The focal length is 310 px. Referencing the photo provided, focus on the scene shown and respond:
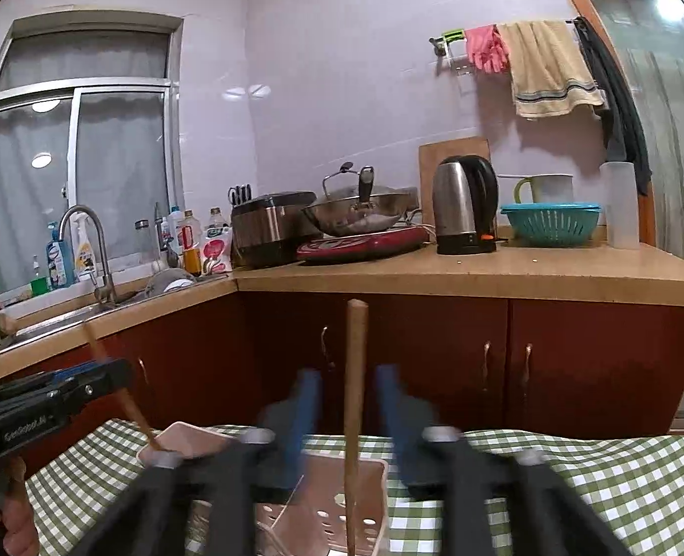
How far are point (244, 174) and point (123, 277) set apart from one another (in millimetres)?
843

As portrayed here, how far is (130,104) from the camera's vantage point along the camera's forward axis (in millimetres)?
1175

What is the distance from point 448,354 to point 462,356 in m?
0.027

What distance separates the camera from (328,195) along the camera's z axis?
0.797m

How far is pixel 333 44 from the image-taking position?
112.4 centimetres

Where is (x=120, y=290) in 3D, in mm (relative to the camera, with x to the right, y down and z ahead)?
(-869, 31, 974)

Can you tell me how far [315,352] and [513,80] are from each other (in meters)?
0.996

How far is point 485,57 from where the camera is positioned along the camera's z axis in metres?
0.686

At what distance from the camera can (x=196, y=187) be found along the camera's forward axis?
4.389 ft

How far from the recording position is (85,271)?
0.938m

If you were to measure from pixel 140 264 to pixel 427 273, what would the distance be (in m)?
1.216

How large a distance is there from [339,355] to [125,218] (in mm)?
1282

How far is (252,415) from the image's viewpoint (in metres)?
0.887

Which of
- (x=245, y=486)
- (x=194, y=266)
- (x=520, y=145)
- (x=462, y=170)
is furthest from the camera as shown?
(x=194, y=266)

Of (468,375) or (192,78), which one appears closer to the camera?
(468,375)

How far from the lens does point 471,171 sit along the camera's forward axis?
61.6 centimetres

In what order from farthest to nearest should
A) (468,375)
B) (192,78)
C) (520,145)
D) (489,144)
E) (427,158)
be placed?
1. (192,78)
2. (427,158)
3. (489,144)
4. (520,145)
5. (468,375)

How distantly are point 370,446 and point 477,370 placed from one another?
0.789 feet

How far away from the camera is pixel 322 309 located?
686mm

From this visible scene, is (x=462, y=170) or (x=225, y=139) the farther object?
(x=225, y=139)

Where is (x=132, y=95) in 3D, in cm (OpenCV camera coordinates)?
(-115.6, -104.0, 116.8)

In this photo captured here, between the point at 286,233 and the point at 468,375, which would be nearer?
the point at 468,375

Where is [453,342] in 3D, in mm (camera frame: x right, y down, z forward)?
(197, 112, 506)
